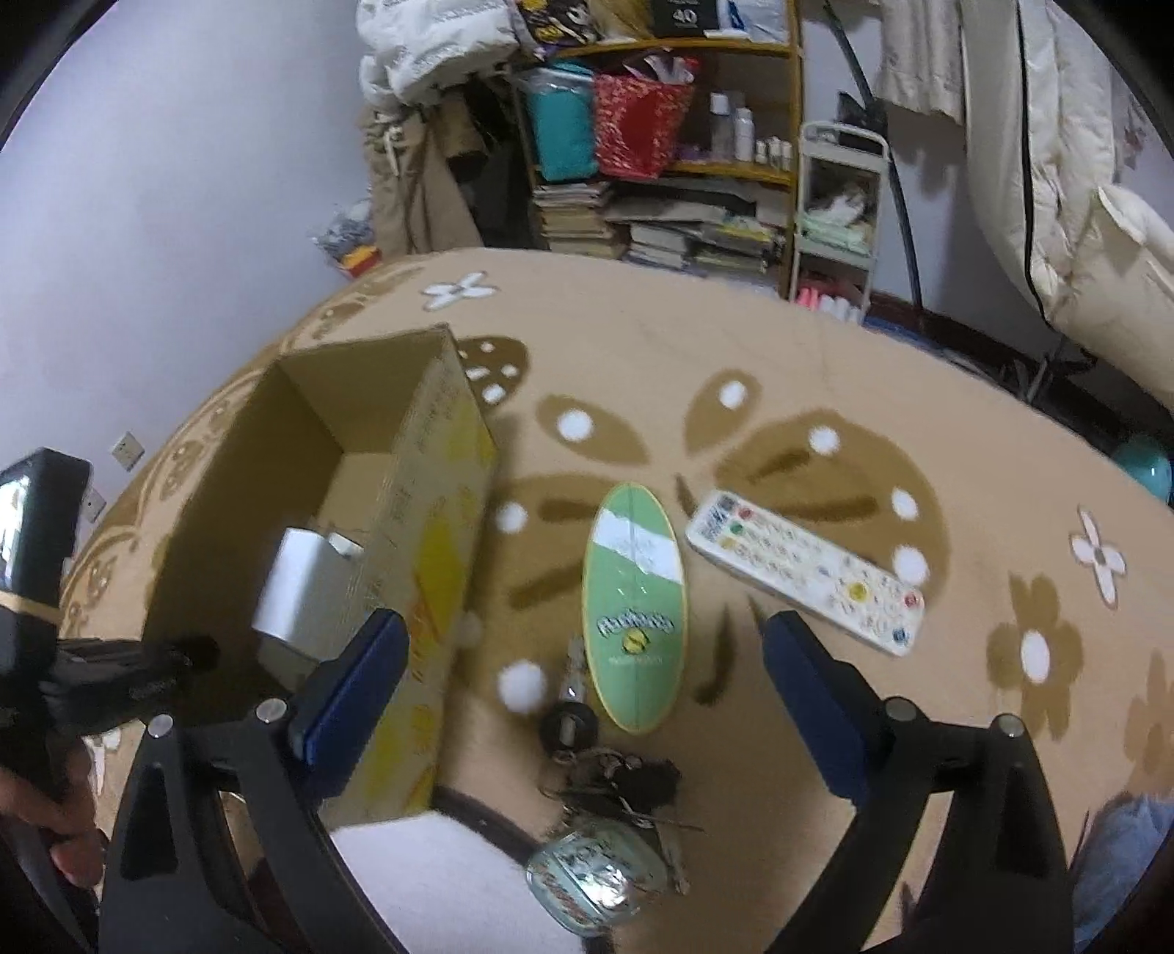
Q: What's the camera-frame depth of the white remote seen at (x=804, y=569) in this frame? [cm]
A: around 22.1 centimetres
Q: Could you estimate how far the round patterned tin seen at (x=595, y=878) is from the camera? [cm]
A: around 13.9 centimetres
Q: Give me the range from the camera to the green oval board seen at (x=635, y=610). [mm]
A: around 233 millimetres
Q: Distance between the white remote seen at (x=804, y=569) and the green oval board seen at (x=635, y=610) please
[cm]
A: around 9.4 centimetres
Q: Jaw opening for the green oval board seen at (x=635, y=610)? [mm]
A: around 57 millimetres
